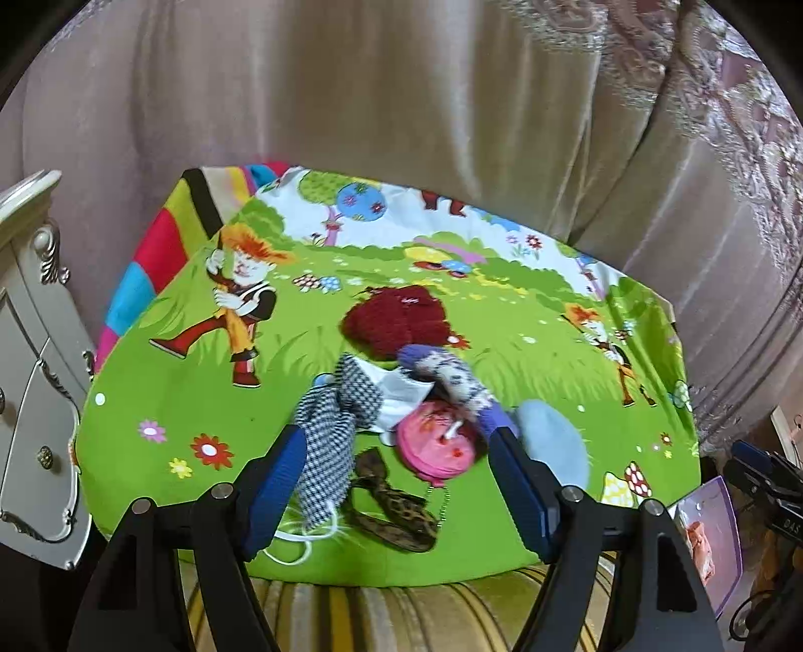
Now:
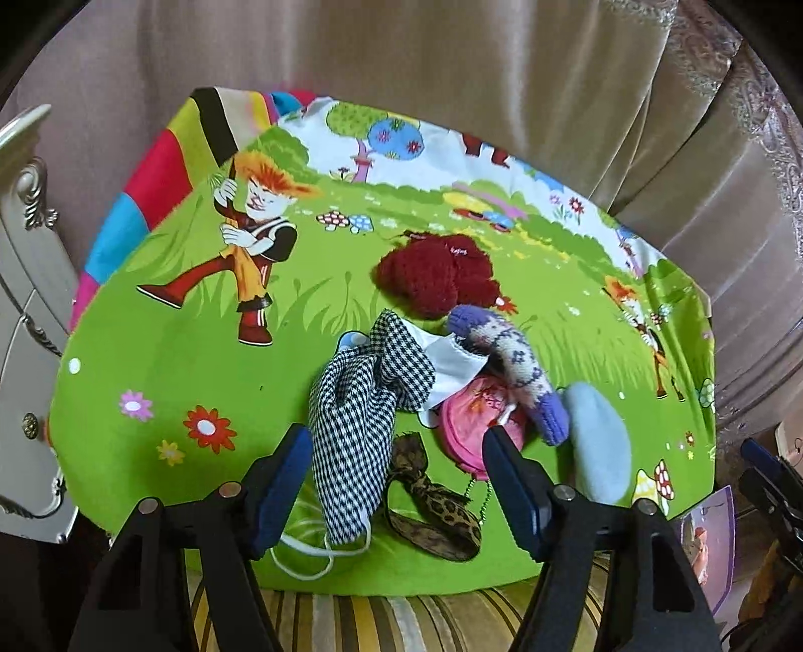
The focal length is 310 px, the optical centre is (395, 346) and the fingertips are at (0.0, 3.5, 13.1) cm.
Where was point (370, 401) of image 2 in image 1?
[334, 422]
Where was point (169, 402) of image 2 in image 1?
[178, 430]
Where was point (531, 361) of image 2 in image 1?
[468, 383]
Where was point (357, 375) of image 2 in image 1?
[325, 404]
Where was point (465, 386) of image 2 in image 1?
[416, 409]
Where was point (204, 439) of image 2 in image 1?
[207, 458]
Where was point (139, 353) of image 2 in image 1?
[153, 392]
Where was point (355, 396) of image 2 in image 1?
[324, 420]
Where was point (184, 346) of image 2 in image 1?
[189, 388]
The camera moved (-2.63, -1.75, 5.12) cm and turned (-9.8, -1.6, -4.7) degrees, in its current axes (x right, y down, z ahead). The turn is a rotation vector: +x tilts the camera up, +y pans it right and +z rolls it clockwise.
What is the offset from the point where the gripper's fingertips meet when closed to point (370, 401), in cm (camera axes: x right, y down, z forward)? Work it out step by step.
In image 1: (334, 422)
Lens distortion: small
Corrected for the turn = (334, 422) rotated by (9.8, 1.6, 4.7) degrees = (341, 363)
Parallax in y = 363 - 401 = -38 px
Pixels from centre = 363 - 346 = 17 px
Depth = (focal length * move down - pixels from centre * move ahead) / parallax = (310 * (-1.75) - 17 * 5.12) / (-38) = (-542.5 - 87.04) / (-38) = -629.54 / (-38) = 16.6 cm
Right of the camera = (x - centre x) * depth / focal length = (370 - 395) * 16.6 / 310 = -1.3 cm
Down from the camera = (y - centre y) * depth / focal length = (401 - 346) * 16.6 / 310 = 2.9 cm
Offset = (right, down, depth) - fingertips = (-1.3, 2.9, 16.6) - (0.0, 3.5, 13.1) = (-1.3, -0.6, 3.5) cm
Is that point where the fingertips would close? no
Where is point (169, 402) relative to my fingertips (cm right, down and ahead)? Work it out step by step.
In image 1: (178, 430)
Lens distortion: too large to triangulate
Depth by eye ~ 15.3 cm
Right of the camera ~ -14.1 cm
Down from the camera ~ 3.5 cm
Offset = (right, down, depth) - fingertips = (-14.1, 3.5, 15.3) - (0.0, 3.5, 13.1) = (-14.1, 0.0, 2.2) cm
Is that point where the fingertips would close? no
